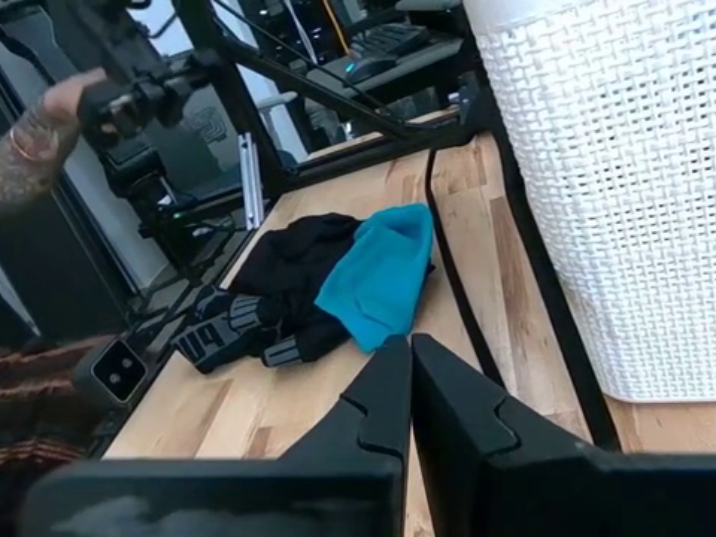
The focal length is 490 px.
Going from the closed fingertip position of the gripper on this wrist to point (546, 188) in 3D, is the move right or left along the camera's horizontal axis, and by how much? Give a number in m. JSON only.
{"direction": "right", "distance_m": 0.059}

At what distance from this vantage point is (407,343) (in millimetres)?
97

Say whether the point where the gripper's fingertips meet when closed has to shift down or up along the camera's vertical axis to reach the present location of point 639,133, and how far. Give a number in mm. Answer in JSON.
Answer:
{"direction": "up", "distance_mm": 63}

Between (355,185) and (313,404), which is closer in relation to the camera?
(313,404)

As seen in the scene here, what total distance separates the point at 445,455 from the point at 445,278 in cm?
34.2

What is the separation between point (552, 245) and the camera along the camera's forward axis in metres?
0.201

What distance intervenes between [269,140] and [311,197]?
0.116m

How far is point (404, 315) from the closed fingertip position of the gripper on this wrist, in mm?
261

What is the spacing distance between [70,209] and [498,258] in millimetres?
2354

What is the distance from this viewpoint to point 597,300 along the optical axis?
204 millimetres

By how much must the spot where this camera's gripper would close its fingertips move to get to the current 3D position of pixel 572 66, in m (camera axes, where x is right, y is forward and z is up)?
(0.054, 0.040, 0.082)

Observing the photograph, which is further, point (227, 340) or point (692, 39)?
point (227, 340)

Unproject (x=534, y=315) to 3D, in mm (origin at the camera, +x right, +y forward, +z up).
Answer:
(121, 329, -32)

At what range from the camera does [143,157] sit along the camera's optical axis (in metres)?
0.776

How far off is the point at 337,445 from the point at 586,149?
0.148 meters

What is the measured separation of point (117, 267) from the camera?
2.484m

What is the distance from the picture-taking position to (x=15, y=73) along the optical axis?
2210mm

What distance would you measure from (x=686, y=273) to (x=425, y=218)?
23.0cm

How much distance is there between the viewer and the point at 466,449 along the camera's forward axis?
0.064 meters

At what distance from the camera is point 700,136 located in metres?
0.153

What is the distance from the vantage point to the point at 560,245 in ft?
0.647

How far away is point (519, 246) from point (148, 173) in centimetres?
63.0

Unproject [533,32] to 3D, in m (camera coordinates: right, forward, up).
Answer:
(0.054, 0.146, 0.072)

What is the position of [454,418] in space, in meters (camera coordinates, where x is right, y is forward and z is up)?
(0.014, 0.068, -0.021)

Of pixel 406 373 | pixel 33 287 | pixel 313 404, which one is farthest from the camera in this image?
pixel 33 287

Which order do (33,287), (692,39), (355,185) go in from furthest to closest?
1. (33,287)
2. (355,185)
3. (692,39)

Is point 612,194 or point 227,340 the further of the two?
point 227,340
